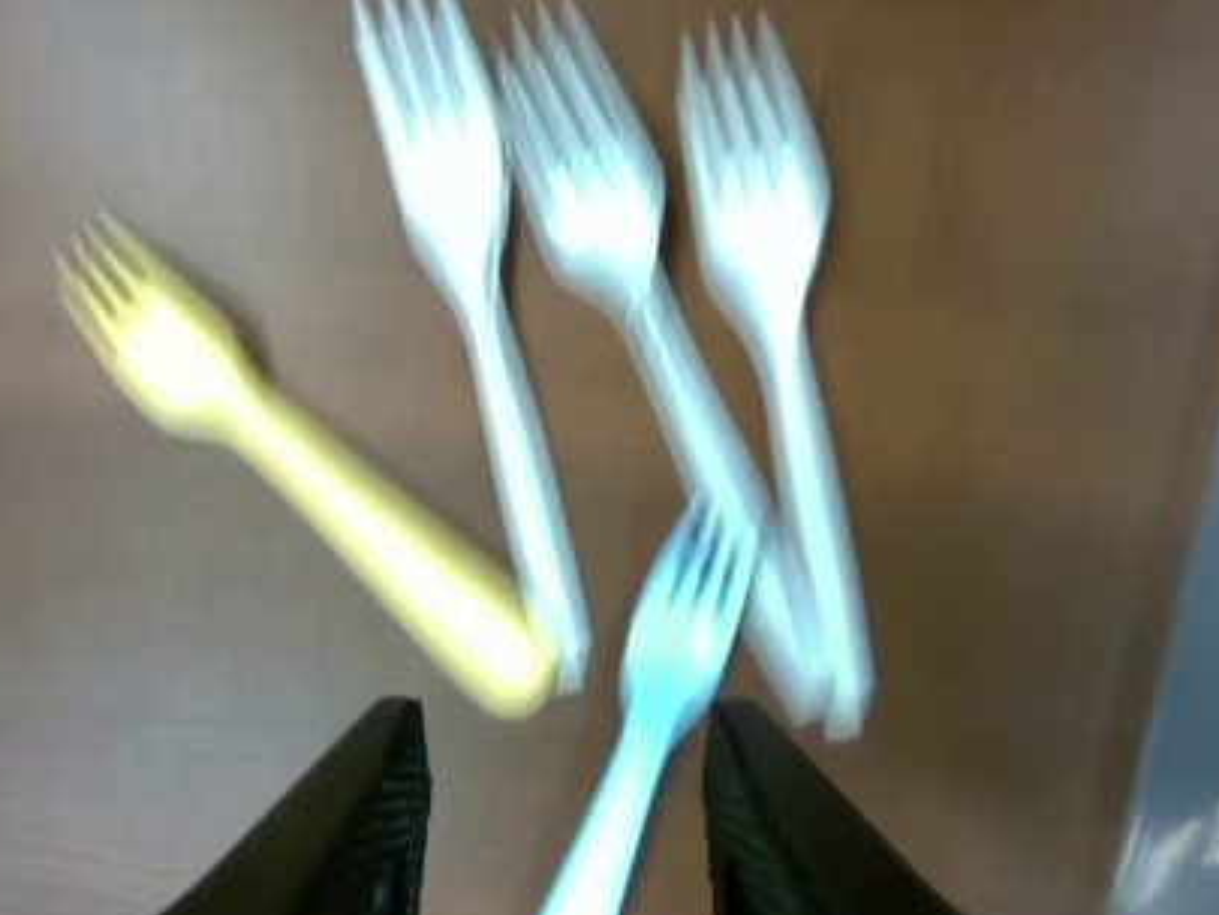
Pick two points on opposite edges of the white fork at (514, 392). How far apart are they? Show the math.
Actual span ≈ 16.5 cm
Edge pixels: (407, 11), (586, 649)
Span in the image = √((586 - 407)² + (649 - 11)²) = 663 px
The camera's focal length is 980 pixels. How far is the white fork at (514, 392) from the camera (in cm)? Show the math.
Distance = focal length × actual span / span in the image = 980 × 16.5 / 663 = 24.4 cm
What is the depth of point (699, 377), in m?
0.242
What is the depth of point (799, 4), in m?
0.228
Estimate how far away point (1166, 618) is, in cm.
24.3
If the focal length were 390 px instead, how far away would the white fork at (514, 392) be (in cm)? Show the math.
Distance = focal length × actual span / span in the image = 390 × 16.5 / 663 = 9.7 cm
